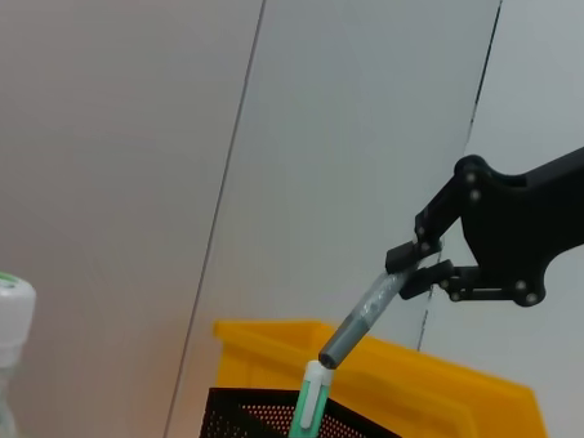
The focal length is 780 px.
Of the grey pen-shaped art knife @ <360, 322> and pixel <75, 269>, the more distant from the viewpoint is pixel <75, 269>.
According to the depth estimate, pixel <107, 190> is 50.7 centimeters from the camera.
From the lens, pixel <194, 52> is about 54.3 centimeters away.
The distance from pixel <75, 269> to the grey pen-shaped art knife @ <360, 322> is 19.2 centimeters.
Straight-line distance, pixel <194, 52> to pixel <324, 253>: 25.5 centimeters.
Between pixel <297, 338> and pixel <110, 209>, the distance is 18.8 centimeters.
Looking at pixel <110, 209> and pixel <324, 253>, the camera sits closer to pixel <110, 209>.
